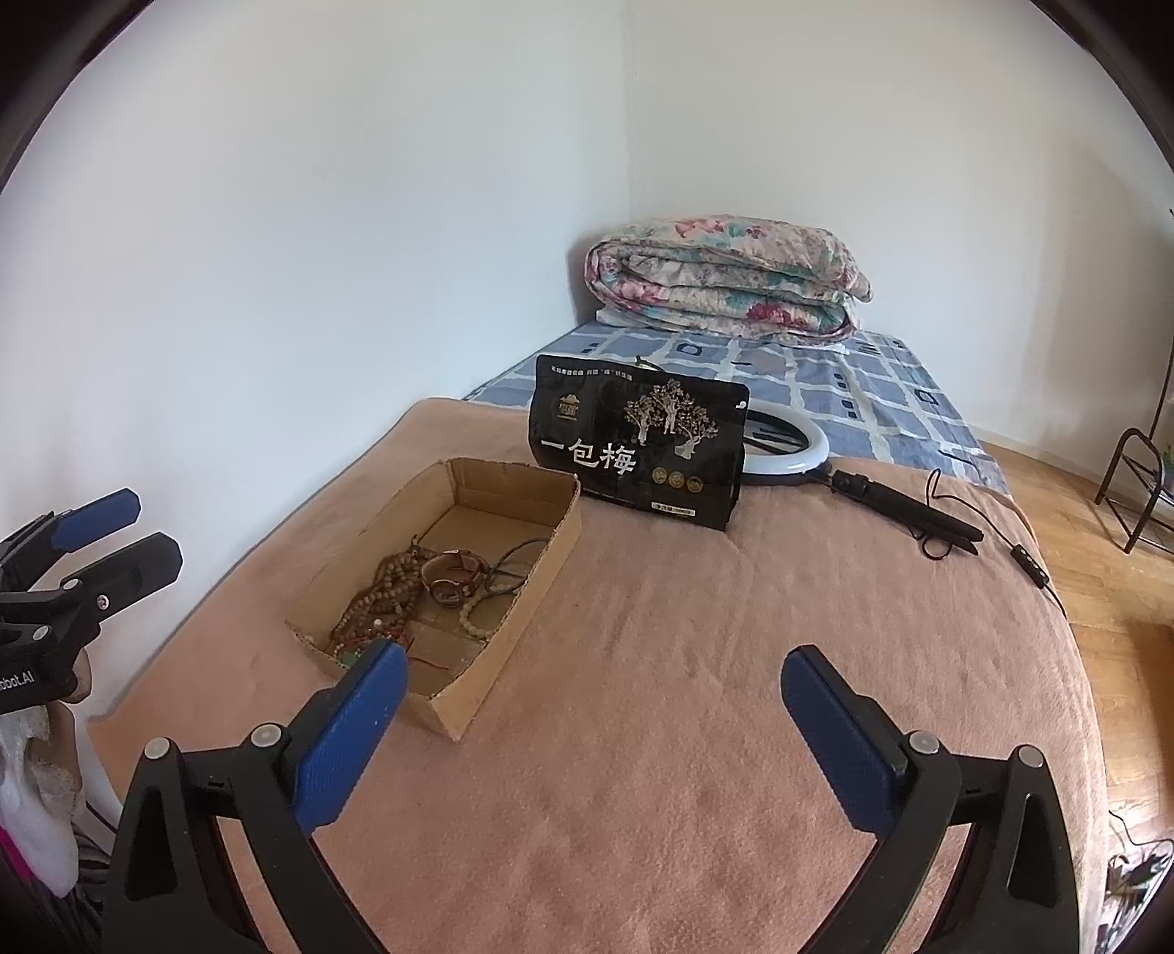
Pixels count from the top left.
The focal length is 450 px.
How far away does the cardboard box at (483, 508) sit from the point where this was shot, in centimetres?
49.0
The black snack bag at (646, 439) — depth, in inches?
18.0
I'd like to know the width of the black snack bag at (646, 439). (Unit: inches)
5.7
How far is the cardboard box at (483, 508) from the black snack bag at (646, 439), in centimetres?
19.2
